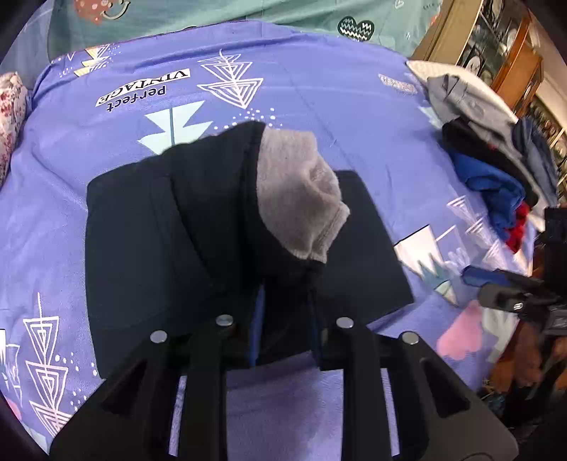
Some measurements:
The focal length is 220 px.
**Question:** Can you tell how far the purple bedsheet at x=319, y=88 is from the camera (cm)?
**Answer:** 32.9

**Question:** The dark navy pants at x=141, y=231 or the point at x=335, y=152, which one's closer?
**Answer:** dark navy pants at x=141, y=231

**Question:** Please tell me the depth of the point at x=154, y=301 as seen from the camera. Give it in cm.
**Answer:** 10.9

